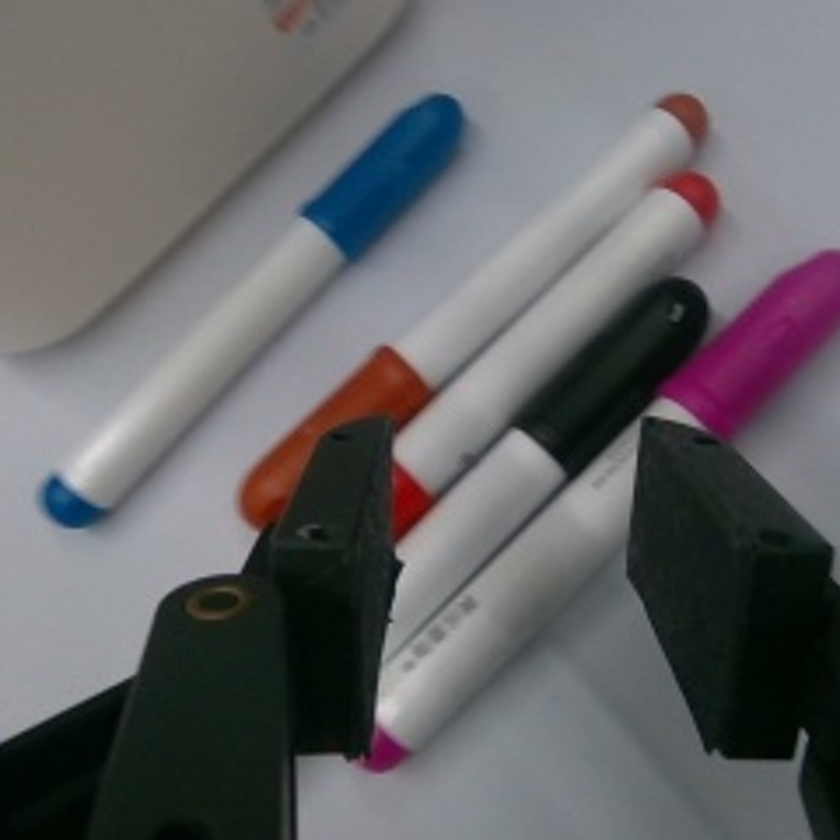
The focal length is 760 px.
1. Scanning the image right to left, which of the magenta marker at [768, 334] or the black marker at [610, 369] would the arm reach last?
the black marker
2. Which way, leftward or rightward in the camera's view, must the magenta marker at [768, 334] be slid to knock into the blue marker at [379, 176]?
leftward
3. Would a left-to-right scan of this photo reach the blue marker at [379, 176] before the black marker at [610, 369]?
yes
